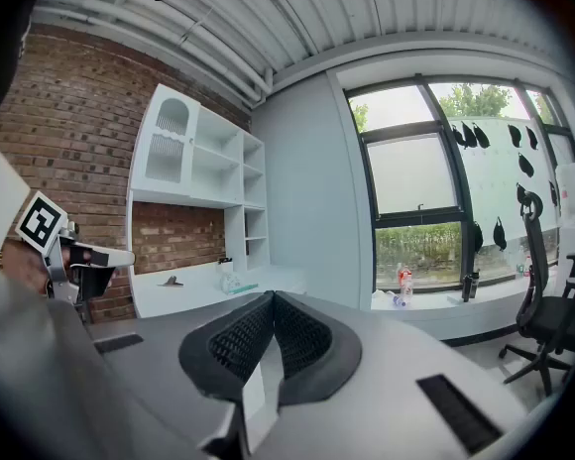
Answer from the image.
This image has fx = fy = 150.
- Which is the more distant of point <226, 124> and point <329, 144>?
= point <329, 144>
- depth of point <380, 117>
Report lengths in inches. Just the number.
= 46.7
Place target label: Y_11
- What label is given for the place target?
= The place target's label is Y_11.
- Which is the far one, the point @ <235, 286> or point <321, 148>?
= point <321, 148>
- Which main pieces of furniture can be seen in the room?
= A shelving cabinet, a desk and an office chair.
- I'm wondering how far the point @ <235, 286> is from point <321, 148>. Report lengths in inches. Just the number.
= 50.2
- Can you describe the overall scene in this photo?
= A gripper with dark, textured fingers is at the front of an indoor room, seen through a wide-angle lens. A white cabinet with open shelves stands against a brick wall on the left, and another hand-held device with a square black-and-white marker is at the left edge. On the right, large dark-framed windows look out on greenery, with an office chair nearby.
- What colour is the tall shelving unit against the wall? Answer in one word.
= White
